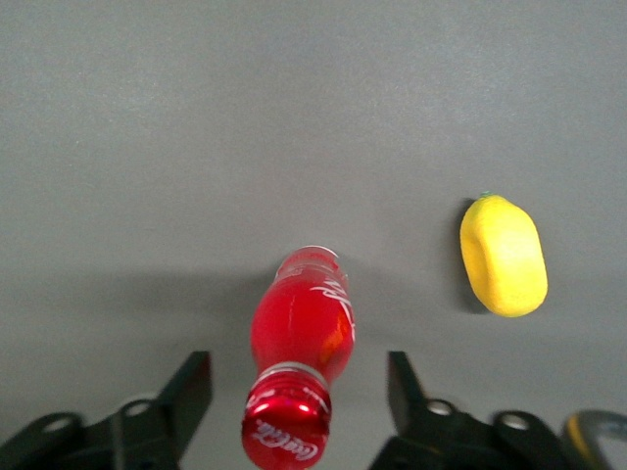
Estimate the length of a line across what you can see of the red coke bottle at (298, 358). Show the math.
True size ≈ 3.9 cm
Endpoints: (252, 354), (346, 363)
Apparent size = √((346 − 252)² + (363 − 354)²) = 94 px
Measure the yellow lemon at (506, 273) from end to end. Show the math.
True size ≈ 8.7 cm
Endpoints: (488, 193), (516, 317)
Apparent size = √((516 − 488)² + (317 − 193)²) = 127 px
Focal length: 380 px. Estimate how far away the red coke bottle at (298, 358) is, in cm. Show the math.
Distance from the camera = focal length × true size ÷ apparent size = 380 × 3.9 ÷ 94 = 15.8 cm
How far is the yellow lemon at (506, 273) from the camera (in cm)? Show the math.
Distance from the camera = focal length × true size ÷ apparent size = 380 × 8.7 ÷ 127 = 26.0 cm
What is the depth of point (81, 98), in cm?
27.1
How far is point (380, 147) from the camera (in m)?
0.276
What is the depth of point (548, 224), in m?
0.283
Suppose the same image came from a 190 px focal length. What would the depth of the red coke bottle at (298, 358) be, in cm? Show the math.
Distance from the camera = focal length × true size ÷ apparent size = 190 × 3.9 ÷ 94 = 7.9 cm
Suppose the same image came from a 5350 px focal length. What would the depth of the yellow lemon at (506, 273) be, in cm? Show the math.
Distance from the camera = focal length × true size ÷ apparent size = 5350 × 8.7 ÷ 127 = 366.5 cm
